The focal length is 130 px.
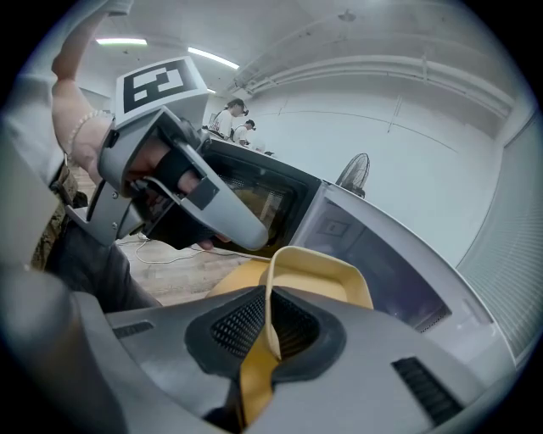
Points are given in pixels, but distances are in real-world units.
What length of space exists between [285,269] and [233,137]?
10.269ft

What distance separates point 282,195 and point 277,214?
0.05 metres

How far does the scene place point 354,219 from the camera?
37.3cm

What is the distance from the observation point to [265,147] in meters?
2.85

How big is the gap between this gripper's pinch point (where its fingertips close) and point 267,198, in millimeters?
193

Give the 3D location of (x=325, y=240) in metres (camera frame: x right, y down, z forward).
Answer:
(0.172, 0.063, 0.389)

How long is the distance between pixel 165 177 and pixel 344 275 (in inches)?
8.89

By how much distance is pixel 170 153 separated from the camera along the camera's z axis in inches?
2.70

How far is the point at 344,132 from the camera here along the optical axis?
4.924ft

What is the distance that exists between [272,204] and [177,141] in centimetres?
22.4

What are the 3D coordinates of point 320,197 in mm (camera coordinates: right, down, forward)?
(105, -51, 264)

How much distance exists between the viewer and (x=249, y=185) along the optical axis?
0.25 m

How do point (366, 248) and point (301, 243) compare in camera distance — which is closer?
point (301, 243)

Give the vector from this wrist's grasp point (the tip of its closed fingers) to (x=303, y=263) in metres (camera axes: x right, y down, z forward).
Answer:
(0.047, 0.000, 0.048)

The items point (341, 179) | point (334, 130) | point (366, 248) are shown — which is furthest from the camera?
point (334, 130)

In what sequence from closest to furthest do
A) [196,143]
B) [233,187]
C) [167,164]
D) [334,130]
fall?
1. [167,164]
2. [196,143]
3. [233,187]
4. [334,130]

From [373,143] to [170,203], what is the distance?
202.9cm

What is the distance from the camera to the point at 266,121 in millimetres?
2826

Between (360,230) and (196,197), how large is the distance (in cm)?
47.4

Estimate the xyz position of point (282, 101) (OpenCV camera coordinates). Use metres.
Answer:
(0.276, -2.870, 2.408)

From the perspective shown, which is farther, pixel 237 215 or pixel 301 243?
pixel 301 243

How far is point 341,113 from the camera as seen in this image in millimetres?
1487

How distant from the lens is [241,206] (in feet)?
0.30

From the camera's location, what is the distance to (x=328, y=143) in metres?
1.70

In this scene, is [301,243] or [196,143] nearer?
[196,143]

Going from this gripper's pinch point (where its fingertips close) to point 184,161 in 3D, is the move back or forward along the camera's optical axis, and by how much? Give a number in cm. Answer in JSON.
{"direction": "back", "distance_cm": 3.4}

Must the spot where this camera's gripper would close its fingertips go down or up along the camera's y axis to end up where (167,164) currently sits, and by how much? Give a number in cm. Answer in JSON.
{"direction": "up", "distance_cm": 9.2}
